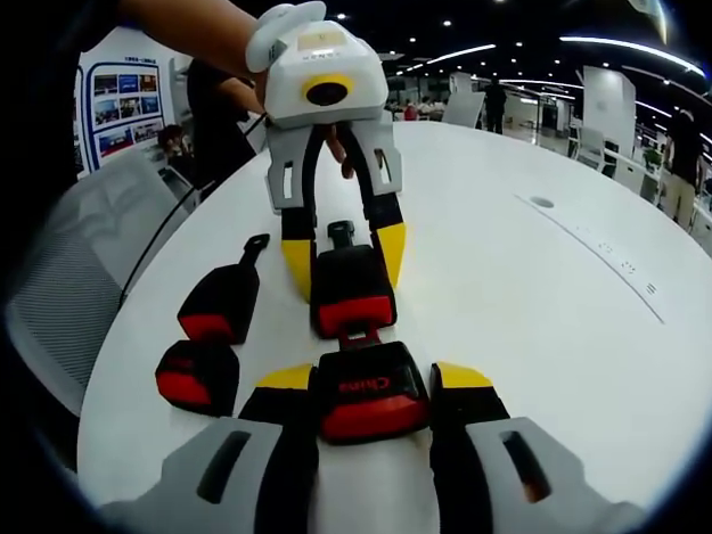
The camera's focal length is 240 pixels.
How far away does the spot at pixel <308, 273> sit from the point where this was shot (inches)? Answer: 6.6 in
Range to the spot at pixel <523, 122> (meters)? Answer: 3.907 m
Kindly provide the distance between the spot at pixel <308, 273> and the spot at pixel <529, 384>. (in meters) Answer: 0.160 m
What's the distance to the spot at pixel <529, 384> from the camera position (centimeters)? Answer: 9.7 cm
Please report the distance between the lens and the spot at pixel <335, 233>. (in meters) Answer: 0.240 m
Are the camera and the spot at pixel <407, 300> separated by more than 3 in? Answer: yes
